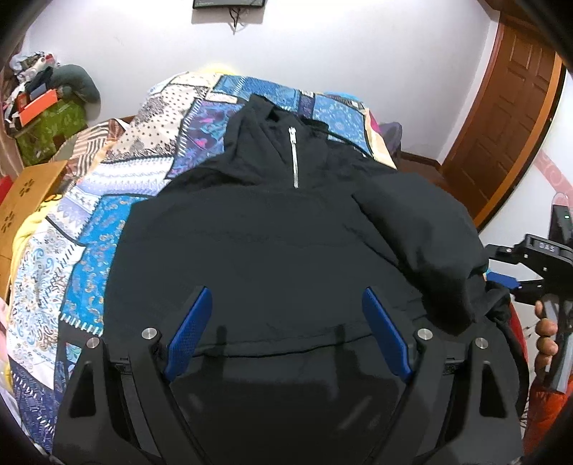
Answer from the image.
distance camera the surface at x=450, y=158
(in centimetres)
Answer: 161.0 cm
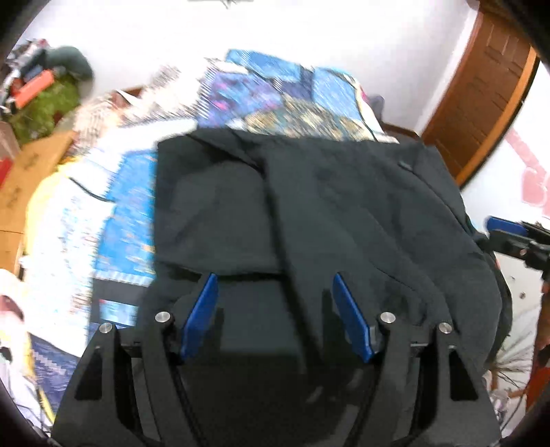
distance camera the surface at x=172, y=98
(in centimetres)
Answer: 38.9 cm
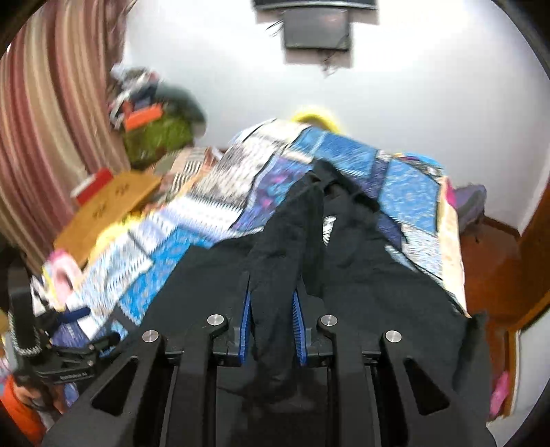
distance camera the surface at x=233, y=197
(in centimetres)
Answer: 53.8 cm
